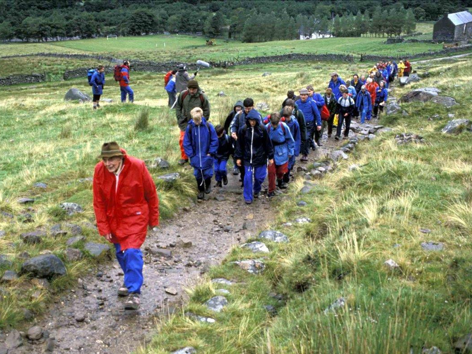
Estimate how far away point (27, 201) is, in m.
9.055
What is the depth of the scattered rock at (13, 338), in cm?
528.1
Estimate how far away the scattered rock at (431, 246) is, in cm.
573.0
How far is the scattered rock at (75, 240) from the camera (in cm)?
734.4
